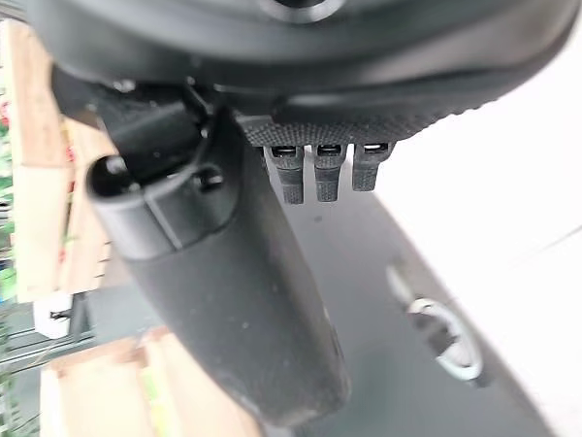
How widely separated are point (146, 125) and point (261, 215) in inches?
1.03

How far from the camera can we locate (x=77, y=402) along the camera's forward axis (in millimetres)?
225

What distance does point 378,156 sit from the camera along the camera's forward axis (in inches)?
4.56

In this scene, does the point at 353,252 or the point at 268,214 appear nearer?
the point at 268,214

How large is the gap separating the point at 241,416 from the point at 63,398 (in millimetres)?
149

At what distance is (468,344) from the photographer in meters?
0.463

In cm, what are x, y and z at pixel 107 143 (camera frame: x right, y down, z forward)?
(-31.1, -12.6, 49.6)

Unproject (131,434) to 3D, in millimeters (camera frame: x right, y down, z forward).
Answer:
(-130, 176, 227)

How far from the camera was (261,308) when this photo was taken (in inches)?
2.60

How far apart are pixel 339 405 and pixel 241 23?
0.109 metres

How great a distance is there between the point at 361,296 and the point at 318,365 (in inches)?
14.19

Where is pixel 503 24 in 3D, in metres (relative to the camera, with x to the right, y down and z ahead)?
(0.032, -0.029, 0.045)

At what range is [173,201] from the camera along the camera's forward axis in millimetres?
50

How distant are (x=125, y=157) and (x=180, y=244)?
18mm

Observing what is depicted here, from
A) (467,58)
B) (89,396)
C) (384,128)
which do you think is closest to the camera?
(467,58)

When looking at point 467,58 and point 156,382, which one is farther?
point 156,382

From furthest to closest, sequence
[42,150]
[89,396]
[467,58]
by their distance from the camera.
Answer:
[42,150] → [89,396] → [467,58]

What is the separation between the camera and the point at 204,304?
61 millimetres

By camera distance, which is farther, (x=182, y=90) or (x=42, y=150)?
(x=42, y=150)

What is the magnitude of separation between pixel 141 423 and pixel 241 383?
0.762 ft

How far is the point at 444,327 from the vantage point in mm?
476

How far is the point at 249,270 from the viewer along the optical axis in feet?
0.202

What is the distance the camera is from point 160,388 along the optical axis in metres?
0.258
